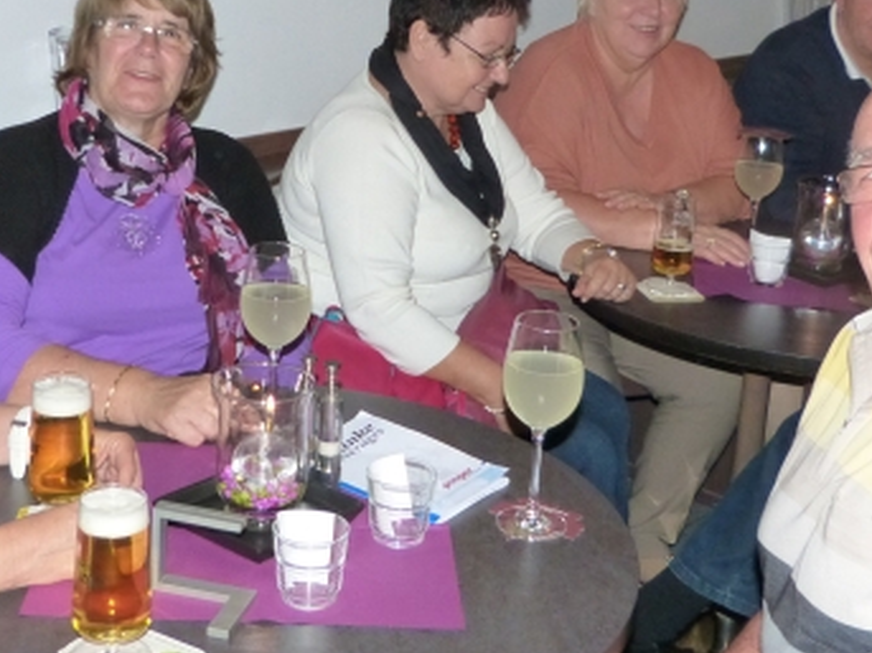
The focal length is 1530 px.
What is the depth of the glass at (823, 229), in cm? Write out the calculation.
Edge pixels: (827, 175), (817, 283)
Physical size ≈ 18.2 cm
Apparent size = √((827 - 817)² + (283 - 175)²) = 108 px
Distance = focal length × physical size / apparent size = 1530 × 18.2 / 108 = 257.8 cm
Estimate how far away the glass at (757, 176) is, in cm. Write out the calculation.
Edge pixels: (763, 128), (755, 214)
Physical size ≈ 14.6 cm
Apparent size = √((763 - 755)² + (214 - 128)²) = 86 px
Distance = focal length × physical size / apparent size = 1530 × 14.6 / 86 = 259.7 cm
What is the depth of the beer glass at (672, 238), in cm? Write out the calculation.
Edge pixels: (672, 190), (678, 302)
Physical size ≈ 17.6 cm
Apparent size = √((678 - 672)² + (302 - 190)²) = 112 px
Distance = focal length × physical size / apparent size = 1530 × 17.6 / 112 = 240.4 cm
